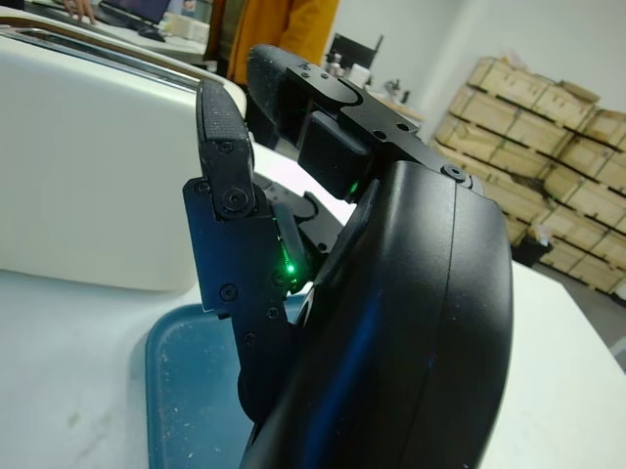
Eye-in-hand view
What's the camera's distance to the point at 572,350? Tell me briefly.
Maybe 16.3 in.
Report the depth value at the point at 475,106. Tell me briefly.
That's 112.1 in.
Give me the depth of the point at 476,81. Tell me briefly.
I'd estimate 112.1 in.
